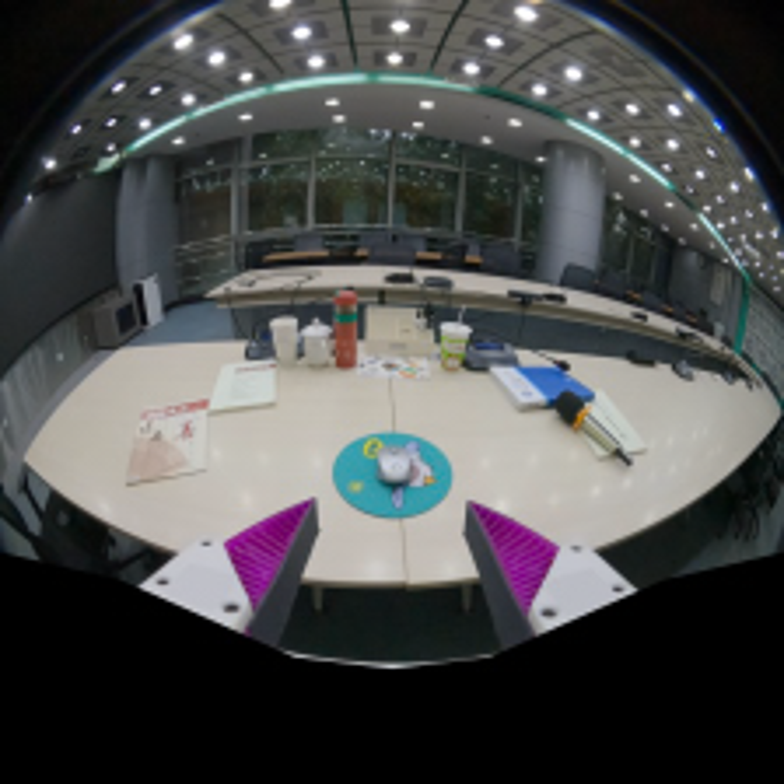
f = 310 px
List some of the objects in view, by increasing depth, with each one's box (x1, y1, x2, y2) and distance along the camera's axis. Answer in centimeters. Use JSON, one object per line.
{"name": "round teal mat", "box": [332, 434, 452, 518], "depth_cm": 54.4}
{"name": "beige illustrated booklet", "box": [126, 399, 210, 486], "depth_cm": 56.3}
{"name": "black microphone", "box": [553, 392, 634, 466], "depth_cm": 67.0}
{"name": "white notebook", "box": [581, 388, 648, 458], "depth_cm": 74.4}
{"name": "white notebook", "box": [210, 360, 276, 413], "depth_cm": 76.2}
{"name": "red bottle", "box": [332, 290, 357, 368], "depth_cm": 80.8}
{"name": "white paper cup", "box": [270, 315, 298, 364], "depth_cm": 83.1}
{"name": "blue folder", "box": [514, 368, 595, 406], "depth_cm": 83.4}
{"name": "white teapot", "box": [301, 318, 332, 368], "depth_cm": 83.5}
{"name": "white paper cup", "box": [441, 322, 472, 371], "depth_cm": 85.2}
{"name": "beige box", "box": [364, 304, 438, 357], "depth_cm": 100.0}
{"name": "black microphone", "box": [508, 290, 536, 308], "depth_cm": 191.4}

